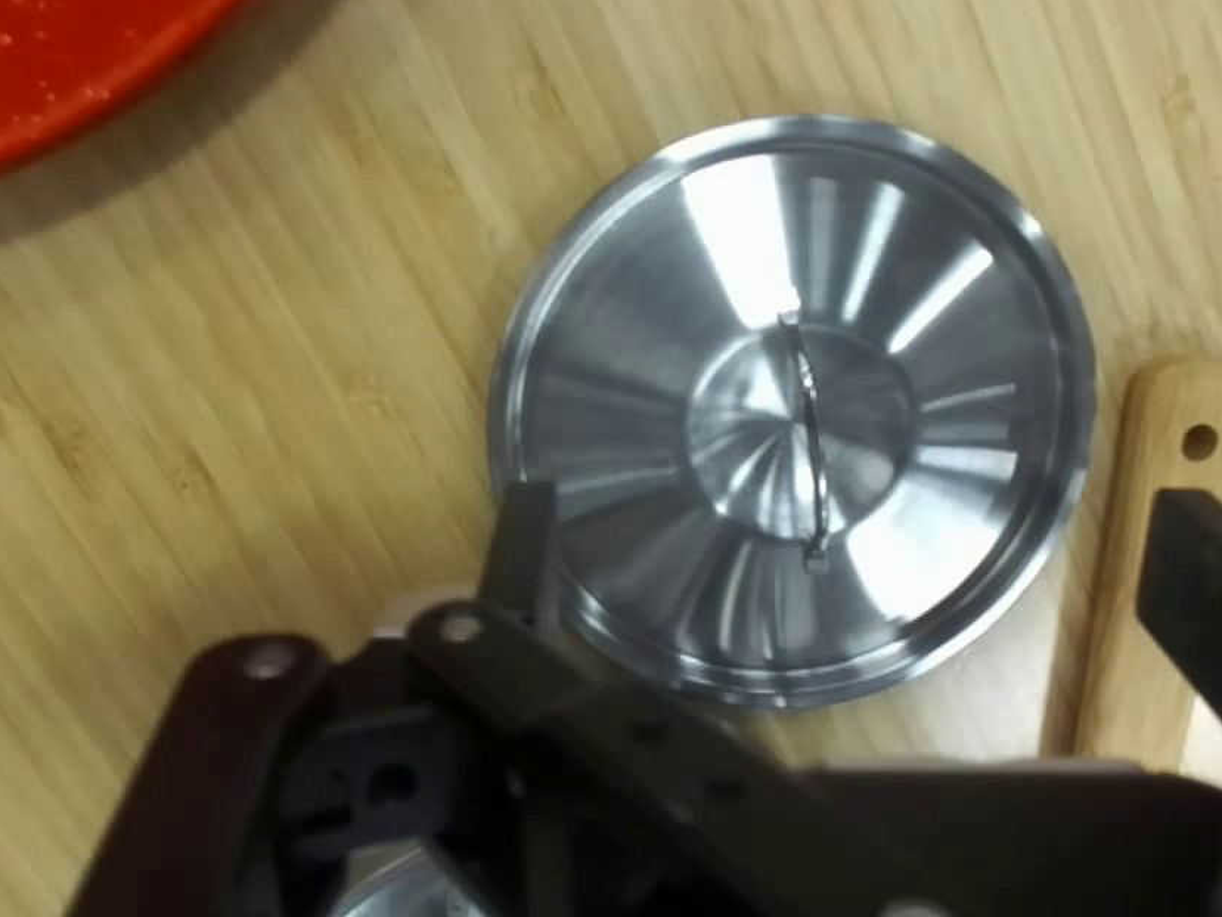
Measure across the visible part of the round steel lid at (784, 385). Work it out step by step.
True span ≈ 12.1 cm
Edges: (667, 147), (924, 668)
Span in the image = sqrt((924 - 667)^2 + (668 - 147)^2) = 581 px
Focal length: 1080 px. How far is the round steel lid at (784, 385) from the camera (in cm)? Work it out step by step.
Depth = focal length * true span / span in the image = 1080 * 12.1 / 581 = 22.5 cm
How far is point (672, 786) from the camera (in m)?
0.084
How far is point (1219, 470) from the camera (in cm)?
22.2
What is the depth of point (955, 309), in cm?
21.4
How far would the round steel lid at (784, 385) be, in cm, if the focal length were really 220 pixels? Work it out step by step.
Depth = focal length * true span / span in the image = 220 * 12.1 / 581 = 4.6 cm
